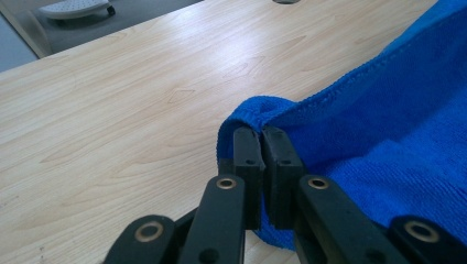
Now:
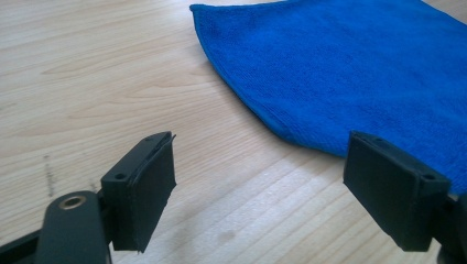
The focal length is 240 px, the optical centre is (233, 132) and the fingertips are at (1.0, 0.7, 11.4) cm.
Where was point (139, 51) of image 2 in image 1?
[124, 127]
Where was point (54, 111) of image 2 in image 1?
[49, 200]
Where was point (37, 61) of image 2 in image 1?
[37, 149]
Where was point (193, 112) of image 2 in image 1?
[168, 188]
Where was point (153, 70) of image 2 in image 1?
[135, 146]
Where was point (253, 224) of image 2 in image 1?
out of view
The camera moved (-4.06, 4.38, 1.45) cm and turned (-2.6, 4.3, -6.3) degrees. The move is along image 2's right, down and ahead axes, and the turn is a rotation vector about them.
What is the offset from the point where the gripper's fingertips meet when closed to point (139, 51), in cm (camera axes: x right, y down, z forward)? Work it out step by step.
Match in image 1: (124, 127)
Lens distortion: small
With the camera's turn undone = (124, 127) rotated by (2.6, -4.3, 6.3) degrees = (103, 102)
Parallax in y = 102 − 51 = 51 px
Pixels from centre = 102 − 132 = -30 px
Depth = (focal length × move down − pixels from centre × move ahead) / parallax = (240 × 4.38 − (-30) × 1.45) / 51 = (1051.2 − (-43.5)) / 51 = 1094.7 / 51 = 21.5 cm
Right of the camera = (x − centre x) × depth / focal length = (139 − 233) × 21.5 / 240 = -8.4 cm
Down from the camera = (y − centre y) × depth / focal length = (51 − 132) × 21.5 / 240 = -7.3 cm
Offset = (right, down, depth) − fingertips = (-8.4, -7.3, 21.5) − (1.0, 0.7, 11.4) = (-9.4, -8.0, 10.1) cm
Would the fingertips close on that exact spot? no
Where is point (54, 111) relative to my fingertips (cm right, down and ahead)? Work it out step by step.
Match in image 1: (49, 200)
Lens distortion: small
With the camera's turn undone = (49, 200) rotated by (2.6, -4.3, 6.3) degrees = (14, 170)
Parallax in y = 170 − 111 = 59 px
Pixels from centre = 170 − 132 = 38 px
Depth = (focal length × move down − pixels from centre × move ahead) / parallax = (240 × 4.38 − 38 × 1.45) / 59 = (1051.2 − 55.1) / 59 = 996.1 / 59 = 16.9 cm
Right of the camera ≈ -12.8 cm
Down from the camera ≈ -1.5 cm
Offset = (right, down, depth) − fingertips = (-12.8, -1.5, 16.9) − (1.0, 0.7, 11.4) = (-13.8, -2.2, 5.5) cm
Would the fingertips close on that exact spot? no
